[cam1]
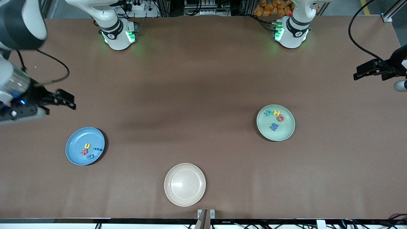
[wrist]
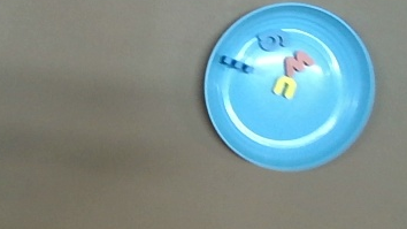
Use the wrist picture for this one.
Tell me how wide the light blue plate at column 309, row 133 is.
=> Approximately 0.199 meters
